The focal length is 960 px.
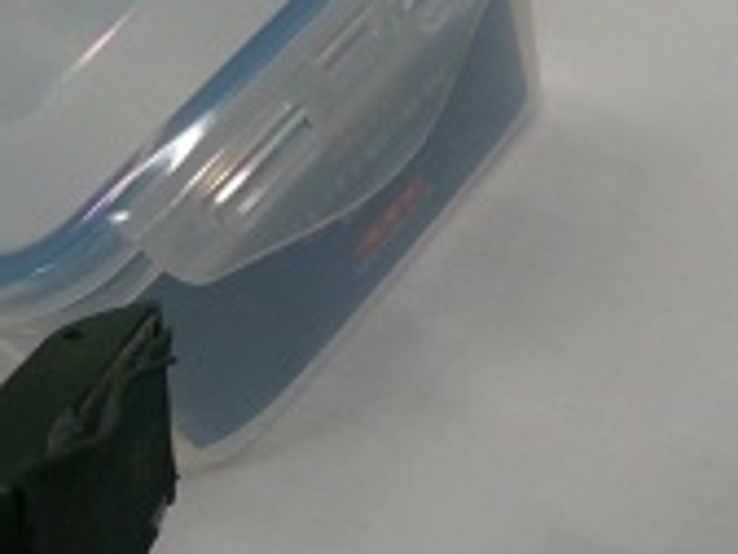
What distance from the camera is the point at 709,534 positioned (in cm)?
14.9

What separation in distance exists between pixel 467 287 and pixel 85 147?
0.081 m

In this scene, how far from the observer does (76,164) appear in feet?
0.433

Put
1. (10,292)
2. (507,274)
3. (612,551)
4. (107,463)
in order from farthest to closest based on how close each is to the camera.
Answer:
(507,274) > (612,551) > (10,292) > (107,463)

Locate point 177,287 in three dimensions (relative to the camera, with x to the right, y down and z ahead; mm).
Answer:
(-29, 2, 147)

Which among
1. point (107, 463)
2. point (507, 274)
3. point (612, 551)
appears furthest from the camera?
point (507, 274)

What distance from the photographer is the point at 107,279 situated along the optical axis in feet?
0.417

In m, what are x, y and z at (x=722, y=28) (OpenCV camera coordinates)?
(0.077, -0.054, 0.207)

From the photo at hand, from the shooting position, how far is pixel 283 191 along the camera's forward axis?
0.446 feet

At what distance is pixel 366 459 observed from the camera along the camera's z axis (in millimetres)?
172

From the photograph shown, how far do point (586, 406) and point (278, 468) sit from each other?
0.186 feet

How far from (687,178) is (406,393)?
0.230 feet

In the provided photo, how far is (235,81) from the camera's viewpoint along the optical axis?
0.131 meters

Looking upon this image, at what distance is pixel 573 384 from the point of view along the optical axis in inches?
6.67

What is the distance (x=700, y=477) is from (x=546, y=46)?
108 millimetres

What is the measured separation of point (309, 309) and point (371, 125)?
1.67 inches

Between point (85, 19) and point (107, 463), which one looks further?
point (85, 19)

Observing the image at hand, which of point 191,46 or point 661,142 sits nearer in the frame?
point 191,46

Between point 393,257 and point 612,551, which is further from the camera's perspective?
point 393,257

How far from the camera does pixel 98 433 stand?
77 mm

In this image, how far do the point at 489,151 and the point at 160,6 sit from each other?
8.1 cm

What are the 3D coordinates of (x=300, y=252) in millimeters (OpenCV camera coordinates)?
(-12, -4, 167)

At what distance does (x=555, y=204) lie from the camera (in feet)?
0.630
